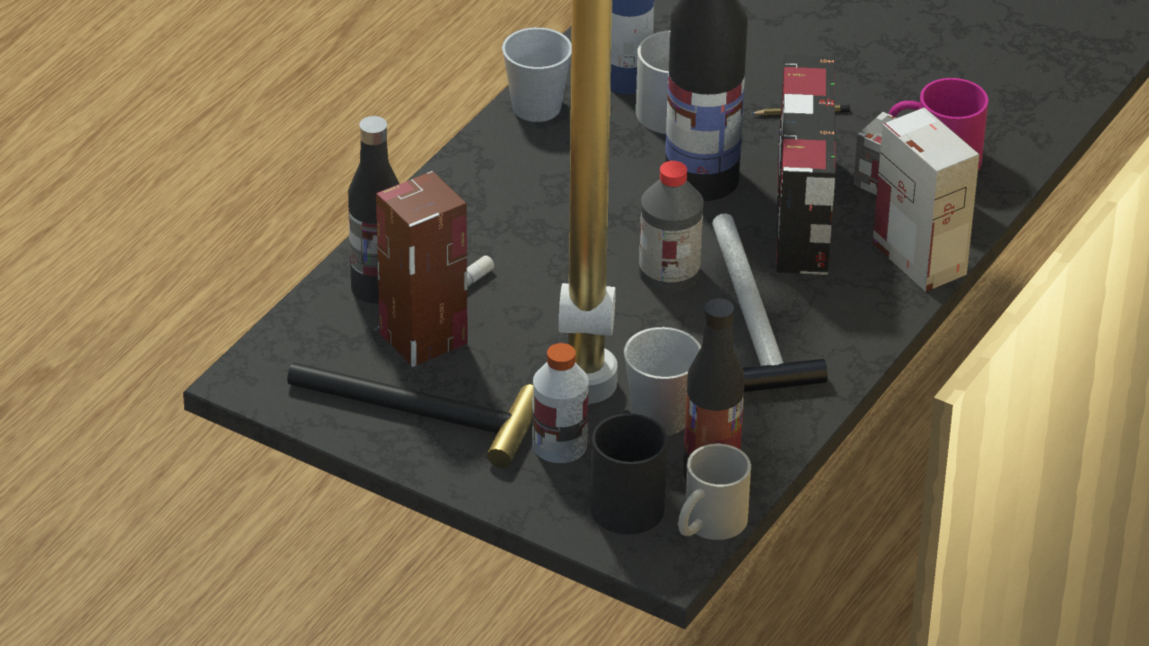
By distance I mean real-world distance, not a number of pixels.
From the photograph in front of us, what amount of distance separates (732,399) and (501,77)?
6.053ft

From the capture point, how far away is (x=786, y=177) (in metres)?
4.195

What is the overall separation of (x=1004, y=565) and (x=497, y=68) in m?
2.069

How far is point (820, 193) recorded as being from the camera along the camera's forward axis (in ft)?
13.804

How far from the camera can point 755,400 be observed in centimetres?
411.7

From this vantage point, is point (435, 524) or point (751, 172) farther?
point (435, 524)

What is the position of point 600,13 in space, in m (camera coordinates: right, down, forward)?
(0.026, -0.310, 3.755)

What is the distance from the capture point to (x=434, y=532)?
16.171 feet

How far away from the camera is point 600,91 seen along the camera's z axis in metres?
3.826

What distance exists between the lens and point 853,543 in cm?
492.5

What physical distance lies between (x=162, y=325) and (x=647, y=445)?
4.726 ft

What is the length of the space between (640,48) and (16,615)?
3.646ft

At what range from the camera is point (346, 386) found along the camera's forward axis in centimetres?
409.2

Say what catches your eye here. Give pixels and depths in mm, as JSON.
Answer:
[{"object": "hammer", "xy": [759, 322], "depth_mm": 4178}, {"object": "box", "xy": [925, 198], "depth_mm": 4192}]

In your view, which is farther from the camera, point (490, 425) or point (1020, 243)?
point (1020, 243)

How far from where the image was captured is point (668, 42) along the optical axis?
4.495 m

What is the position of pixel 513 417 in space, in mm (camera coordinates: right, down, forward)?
(-65, 102, 4050)

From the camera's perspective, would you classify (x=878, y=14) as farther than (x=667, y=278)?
Yes
